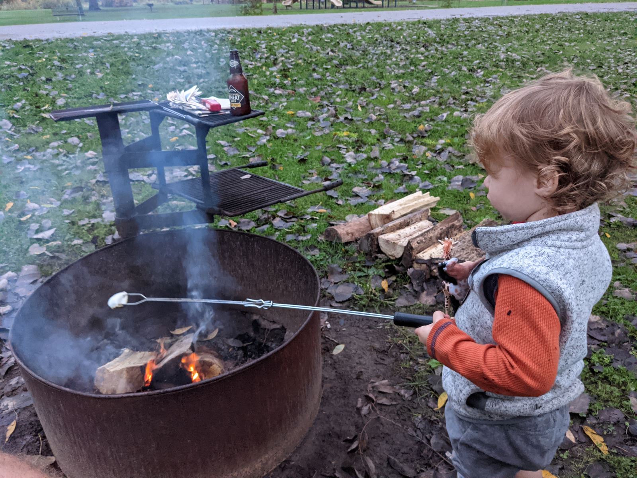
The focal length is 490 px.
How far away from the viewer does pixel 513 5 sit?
66.7 feet

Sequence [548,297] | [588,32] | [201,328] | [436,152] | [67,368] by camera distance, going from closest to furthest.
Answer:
[548,297] < [67,368] < [201,328] < [436,152] < [588,32]

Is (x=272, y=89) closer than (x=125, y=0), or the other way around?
(x=272, y=89)

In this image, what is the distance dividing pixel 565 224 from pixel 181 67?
8794mm

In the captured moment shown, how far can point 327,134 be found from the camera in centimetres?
647

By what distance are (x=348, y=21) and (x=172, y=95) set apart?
13230 mm

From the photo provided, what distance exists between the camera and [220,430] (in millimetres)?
2111

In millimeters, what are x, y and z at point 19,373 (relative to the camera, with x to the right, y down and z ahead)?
(-1881, 845, 3072)

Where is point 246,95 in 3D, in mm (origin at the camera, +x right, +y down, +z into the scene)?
(-450, -897, 3045)

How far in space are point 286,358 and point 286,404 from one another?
11.4 inches

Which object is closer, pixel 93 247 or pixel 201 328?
pixel 201 328

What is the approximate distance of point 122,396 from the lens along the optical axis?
1879 millimetres

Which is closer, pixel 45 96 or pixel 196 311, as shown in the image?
pixel 196 311

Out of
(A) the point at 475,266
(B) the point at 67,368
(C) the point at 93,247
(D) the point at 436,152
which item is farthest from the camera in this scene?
(D) the point at 436,152

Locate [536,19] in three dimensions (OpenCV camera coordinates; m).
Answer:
(6.75, -6.78, 15.10)

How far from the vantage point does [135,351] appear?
296 centimetres

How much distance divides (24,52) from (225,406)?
9.99m

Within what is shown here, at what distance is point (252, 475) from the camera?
92.9 inches

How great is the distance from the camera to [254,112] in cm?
308

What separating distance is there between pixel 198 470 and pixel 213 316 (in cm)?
133

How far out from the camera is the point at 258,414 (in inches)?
86.7

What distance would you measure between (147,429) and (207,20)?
15320 mm

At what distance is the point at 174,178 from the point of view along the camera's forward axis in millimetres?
5391
